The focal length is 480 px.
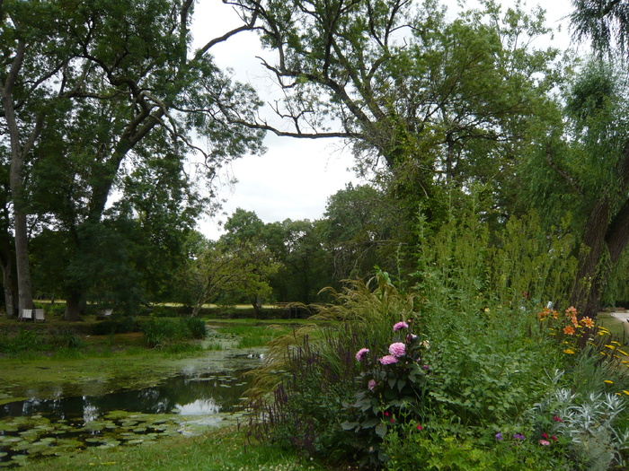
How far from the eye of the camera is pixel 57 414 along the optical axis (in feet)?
22.7

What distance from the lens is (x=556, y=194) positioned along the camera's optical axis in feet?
31.7

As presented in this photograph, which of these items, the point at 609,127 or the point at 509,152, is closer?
the point at 609,127

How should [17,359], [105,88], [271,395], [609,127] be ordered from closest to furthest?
[271,395] → [609,127] → [17,359] → [105,88]

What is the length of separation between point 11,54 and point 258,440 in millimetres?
16586

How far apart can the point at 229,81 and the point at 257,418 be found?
13243 mm

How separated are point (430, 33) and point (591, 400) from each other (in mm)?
13992

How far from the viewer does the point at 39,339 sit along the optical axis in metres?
12.9

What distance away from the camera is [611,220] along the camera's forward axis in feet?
28.9

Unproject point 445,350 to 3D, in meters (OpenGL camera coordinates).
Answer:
(1.01, -0.89, -3.71)

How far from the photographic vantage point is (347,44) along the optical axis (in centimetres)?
1611

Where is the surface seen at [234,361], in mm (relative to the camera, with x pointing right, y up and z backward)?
(-2124, -3384, -12797)

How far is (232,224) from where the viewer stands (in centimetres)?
4634

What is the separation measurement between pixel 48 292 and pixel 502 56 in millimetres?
16930

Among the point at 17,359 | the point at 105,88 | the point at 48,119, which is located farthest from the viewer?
the point at 105,88

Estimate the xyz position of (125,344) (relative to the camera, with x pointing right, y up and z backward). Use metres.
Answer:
(-5.64, -3.24, -14.27)

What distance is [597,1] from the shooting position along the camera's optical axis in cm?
892

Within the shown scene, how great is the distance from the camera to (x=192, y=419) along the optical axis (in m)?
6.90

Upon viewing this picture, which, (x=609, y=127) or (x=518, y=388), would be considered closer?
(x=518, y=388)

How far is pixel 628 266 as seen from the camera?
36.6 feet

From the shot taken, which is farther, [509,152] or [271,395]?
[509,152]

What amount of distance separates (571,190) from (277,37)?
10.8m

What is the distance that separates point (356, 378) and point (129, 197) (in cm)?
1285
